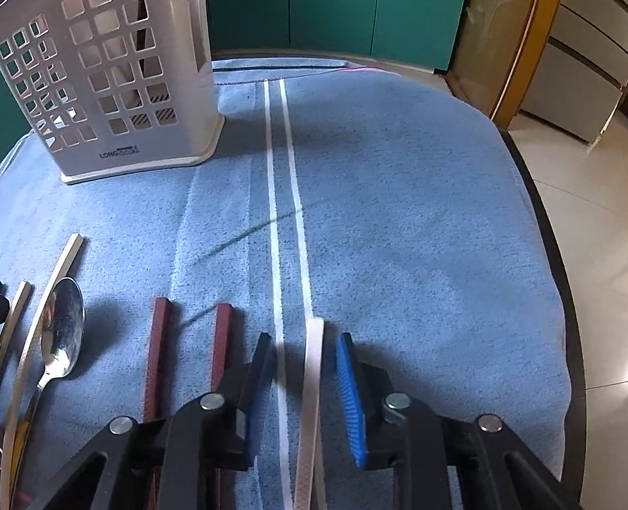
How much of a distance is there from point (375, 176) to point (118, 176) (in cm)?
17.7

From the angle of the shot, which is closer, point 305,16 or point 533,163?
point 533,163

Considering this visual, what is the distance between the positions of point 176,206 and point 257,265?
6.6cm

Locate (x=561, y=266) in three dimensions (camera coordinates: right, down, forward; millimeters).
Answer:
(821, 30, 773)

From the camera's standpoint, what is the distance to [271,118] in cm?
20.9

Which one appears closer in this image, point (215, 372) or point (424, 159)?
point (215, 372)

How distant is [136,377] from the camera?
116 millimetres

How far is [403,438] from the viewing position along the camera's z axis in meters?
0.062

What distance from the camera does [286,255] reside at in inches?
5.95

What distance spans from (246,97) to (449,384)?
0.245 metres

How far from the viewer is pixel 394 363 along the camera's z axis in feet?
0.409

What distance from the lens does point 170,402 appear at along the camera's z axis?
112 millimetres

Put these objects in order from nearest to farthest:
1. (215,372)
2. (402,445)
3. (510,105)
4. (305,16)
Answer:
(402,445) < (215,372) < (510,105) < (305,16)

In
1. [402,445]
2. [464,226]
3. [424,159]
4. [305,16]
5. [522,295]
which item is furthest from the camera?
[305,16]

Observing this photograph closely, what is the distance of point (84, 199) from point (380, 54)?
1.660 metres

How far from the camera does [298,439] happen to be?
0.351 ft

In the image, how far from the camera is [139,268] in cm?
14.5

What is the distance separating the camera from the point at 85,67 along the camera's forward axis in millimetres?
112

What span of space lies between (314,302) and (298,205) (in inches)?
2.26

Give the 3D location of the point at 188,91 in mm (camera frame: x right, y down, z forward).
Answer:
(-70, -94, 147)

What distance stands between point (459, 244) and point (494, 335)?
0.054 metres

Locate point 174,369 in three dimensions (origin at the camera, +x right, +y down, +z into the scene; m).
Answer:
(-0.062, 0.050, 0.120)
